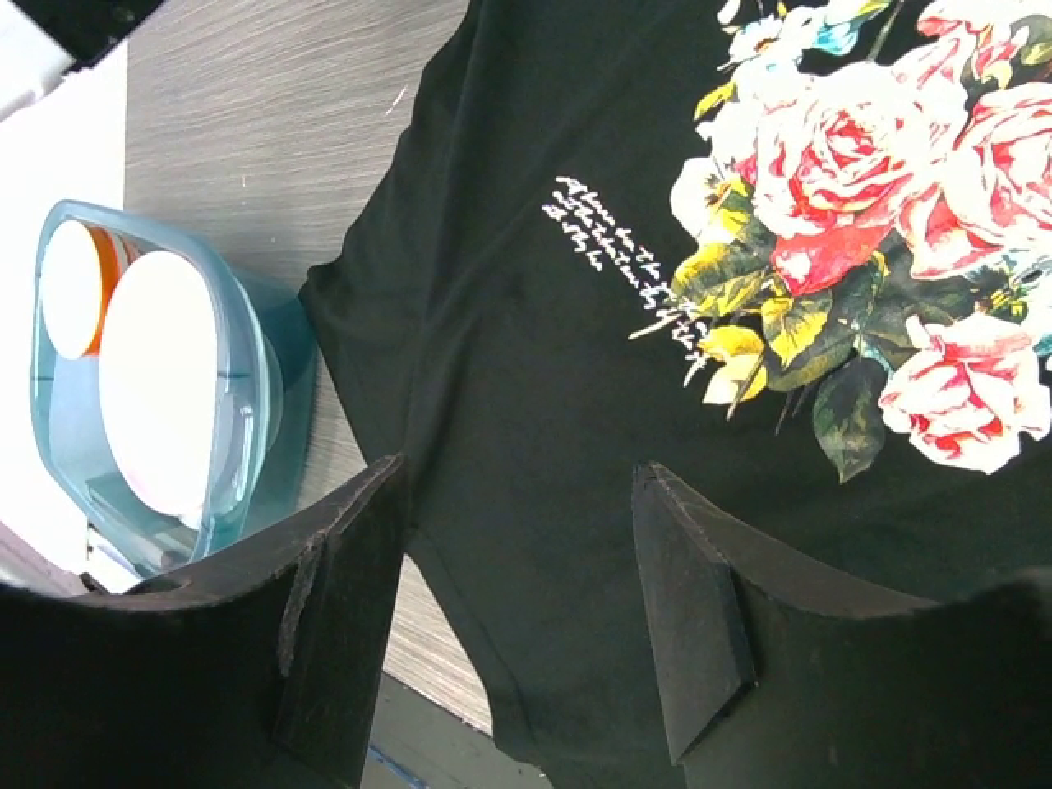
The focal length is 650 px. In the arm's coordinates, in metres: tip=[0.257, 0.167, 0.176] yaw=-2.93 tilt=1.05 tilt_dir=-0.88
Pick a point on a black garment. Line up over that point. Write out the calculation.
Black garment: pixel (484, 360)
Where the gripper would land: (753, 438)
Offset right in the picture ≈ -0.146 m
Offset up in the picture ≈ 0.036 m
Picture right, in the arm's axes = (cos(yaw), sin(yaw)) = (cos(-2.93), sin(-2.93)) = (-0.978, -0.210)
Picture up, in the arm's axes = (-sin(yaw), cos(yaw)) = (0.210, -0.978)
Move = offset right × picture right + offset up × picture up = -0.146 × (-0.978, -0.210) + 0.036 × (0.210, -0.978) = (0.150, -0.005) m
New position = tip + move = (0.257, 0.167) + (0.150, -0.005) = (0.407, 0.162) m
Length of the move = √(0.150² + (-0.005)²) = 0.150 m
Already lined up (within 0.02 m)? 0.150 ≥ 0.02, so no
